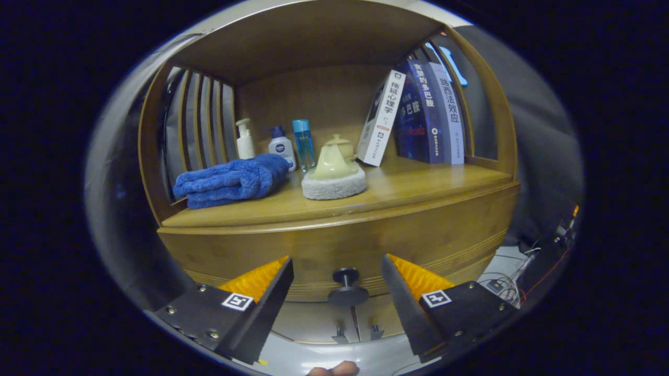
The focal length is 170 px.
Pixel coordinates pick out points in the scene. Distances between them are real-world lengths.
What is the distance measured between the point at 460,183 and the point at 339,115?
399mm

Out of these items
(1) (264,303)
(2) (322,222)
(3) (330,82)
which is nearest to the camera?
(1) (264,303)

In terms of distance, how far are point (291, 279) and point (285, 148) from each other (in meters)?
0.361

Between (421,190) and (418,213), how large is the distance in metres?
0.034

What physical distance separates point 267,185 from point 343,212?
0.116m

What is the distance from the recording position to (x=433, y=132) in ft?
0.877

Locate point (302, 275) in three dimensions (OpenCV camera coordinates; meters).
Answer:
(-0.037, 0.093, 0.151)

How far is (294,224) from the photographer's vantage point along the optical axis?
0.471ft

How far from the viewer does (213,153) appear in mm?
311

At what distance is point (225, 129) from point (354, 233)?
46.3cm

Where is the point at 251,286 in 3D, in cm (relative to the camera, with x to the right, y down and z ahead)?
(-5.7, 6.9, 8.5)

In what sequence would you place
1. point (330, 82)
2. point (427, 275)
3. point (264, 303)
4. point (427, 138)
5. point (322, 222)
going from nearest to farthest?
point (264, 303), point (427, 275), point (322, 222), point (427, 138), point (330, 82)

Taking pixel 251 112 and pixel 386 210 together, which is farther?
pixel 251 112

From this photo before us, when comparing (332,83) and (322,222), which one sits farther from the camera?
(332,83)

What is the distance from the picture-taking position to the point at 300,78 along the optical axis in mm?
391

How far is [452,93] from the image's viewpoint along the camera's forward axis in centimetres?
21.0

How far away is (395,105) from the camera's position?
0.278 metres

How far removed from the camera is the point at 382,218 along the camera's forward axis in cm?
14.0

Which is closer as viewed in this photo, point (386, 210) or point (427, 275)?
point (427, 275)

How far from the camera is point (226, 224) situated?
14.9 cm

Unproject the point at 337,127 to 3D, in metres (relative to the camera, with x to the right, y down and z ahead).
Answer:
(-0.003, -0.221, 0.456)

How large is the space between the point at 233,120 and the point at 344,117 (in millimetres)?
336

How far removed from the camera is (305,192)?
185 millimetres
